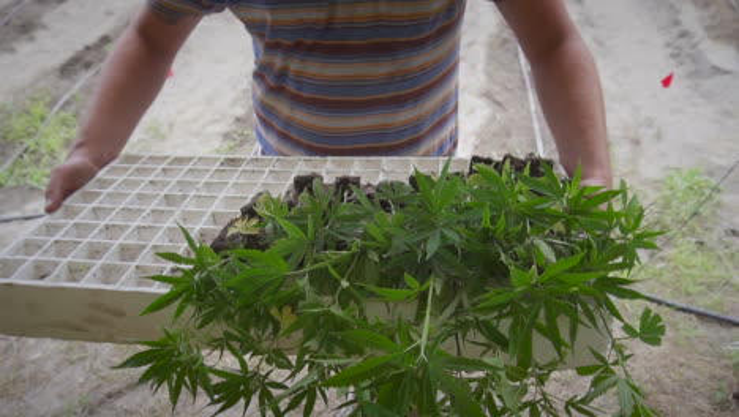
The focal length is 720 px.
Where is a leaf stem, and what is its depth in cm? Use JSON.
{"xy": [427, 323], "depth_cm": 74.3}
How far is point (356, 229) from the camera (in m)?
0.919
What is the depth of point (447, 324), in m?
0.836
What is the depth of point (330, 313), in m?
0.828
